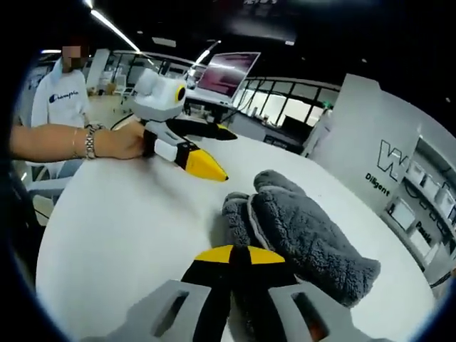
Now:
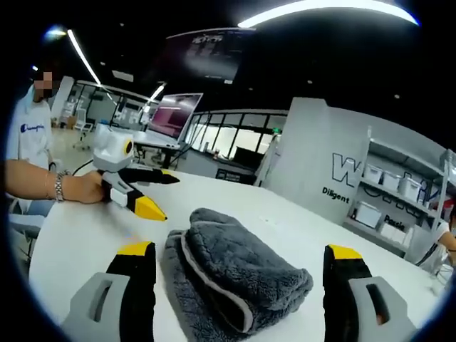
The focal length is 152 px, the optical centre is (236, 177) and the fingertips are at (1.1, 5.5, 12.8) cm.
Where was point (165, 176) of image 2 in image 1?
[221, 131]
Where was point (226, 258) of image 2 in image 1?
[306, 238]
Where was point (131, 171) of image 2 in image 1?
[181, 122]
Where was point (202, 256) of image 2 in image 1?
[277, 231]
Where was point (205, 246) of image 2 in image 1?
[281, 220]
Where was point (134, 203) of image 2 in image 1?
[186, 157]
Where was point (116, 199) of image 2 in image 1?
[162, 153]
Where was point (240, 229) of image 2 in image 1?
[312, 202]
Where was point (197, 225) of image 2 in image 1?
[270, 190]
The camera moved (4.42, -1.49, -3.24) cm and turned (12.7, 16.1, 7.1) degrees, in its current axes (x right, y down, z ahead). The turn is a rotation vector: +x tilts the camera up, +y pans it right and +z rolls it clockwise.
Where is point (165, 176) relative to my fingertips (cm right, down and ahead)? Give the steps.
Same point in image 1: (221, 131)
Lens distortion: too large to triangulate
Depth ≈ 30.8 cm
Right of the camera ≈ -15.7 cm
Down from the camera ≈ -0.4 cm
Offset = (right, down, depth) - fingertips = (-15.7, -0.4, 30.8) - (1.1, 5.5, 12.8) = (-16.8, -5.9, 18.0) cm
Between the fingers? no
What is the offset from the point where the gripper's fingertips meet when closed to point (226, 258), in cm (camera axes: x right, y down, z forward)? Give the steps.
Same point in image 1: (306, 238)
Lens distortion: too large to triangulate
Depth ≈ 13.6 cm
Right of the camera ≈ -1.0 cm
Down from the camera ≈ 8.1 cm
Offset = (right, down, depth) - fingertips = (-1.0, 8.1, 13.6) - (1.1, 5.5, 12.8) = (-2.1, 2.6, 0.8) cm
Between the fingers? no
